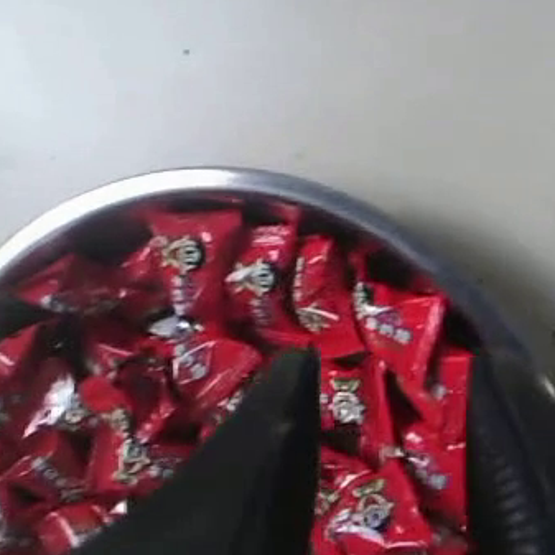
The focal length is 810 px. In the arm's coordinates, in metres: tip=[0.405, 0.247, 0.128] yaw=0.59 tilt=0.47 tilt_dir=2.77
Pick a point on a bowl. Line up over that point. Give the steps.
Bowl: at (88, 224)
Spot straight below the gripper: (499, 316)
Gap right in the image ≈ -0.134 m
Gap up in the image ≈ 0.023 m
Image right, in the arm's axes = (cos(yaw), sin(yaw)) = (cos(0.59), sin(0.59)) = (0.831, 0.556)
Image up, in the arm's axes = (-sin(yaw), cos(yaw)) = (-0.556, 0.831)
Move = gap right · image right + gap up · image up = -0.134 · (0.831, 0.556) + 0.023 · (-0.556, 0.831) = (-0.124, -0.055) m
Target = tip + move = (0.405, 0.247) + (-0.124, -0.055) = (0.281, 0.192) m
Distance to move = √((-0.124)² + (-0.055)²) = 0.136 m
Lined up already (within 0.02 m)? 0.136 ≥ 0.02, so no
